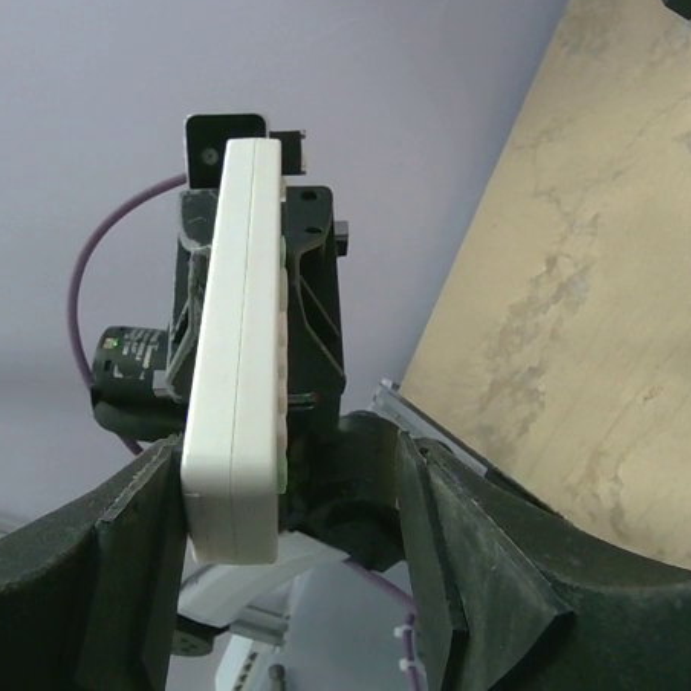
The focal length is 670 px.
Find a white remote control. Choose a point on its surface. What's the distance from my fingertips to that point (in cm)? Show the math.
Where the fingertips would meet: at (295, 451), depth ≈ 14.8 cm
White remote control: at (236, 430), depth ≈ 13.3 cm
Ahead = object depth - fingertip depth = 13.3 - 14.8 = -1.5 cm
Right of the fingertips ≈ -1.2 cm
Down from the fingertips ≈ -0.7 cm
Straight-line distance = sqrt(ahead^2 + right^2 + down^2) = sqrt((-1.5)^2 + (-1.2)^2 + (-0.7)^2) = 2.0 cm
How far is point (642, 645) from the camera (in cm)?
4.8
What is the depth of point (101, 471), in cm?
69.5
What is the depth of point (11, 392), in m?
0.666
